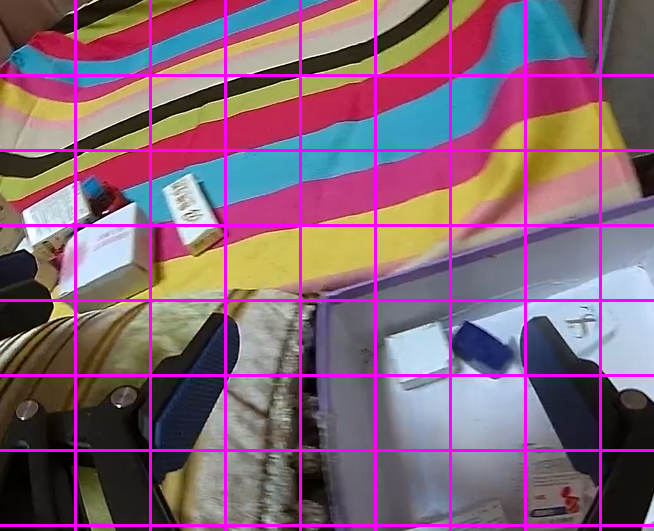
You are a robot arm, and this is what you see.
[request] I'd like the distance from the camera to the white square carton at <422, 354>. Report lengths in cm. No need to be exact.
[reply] 28
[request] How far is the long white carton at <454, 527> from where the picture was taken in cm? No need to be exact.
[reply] 21
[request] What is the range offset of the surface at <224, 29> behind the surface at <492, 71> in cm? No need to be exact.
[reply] 29
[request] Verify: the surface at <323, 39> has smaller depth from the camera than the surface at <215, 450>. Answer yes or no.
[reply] No.
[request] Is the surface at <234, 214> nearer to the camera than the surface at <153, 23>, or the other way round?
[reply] surface at <234, 214>
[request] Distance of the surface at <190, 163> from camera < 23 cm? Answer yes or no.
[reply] No.
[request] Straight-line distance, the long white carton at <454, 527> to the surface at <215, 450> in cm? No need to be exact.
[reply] 17
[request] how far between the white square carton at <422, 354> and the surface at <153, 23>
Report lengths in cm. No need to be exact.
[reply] 71
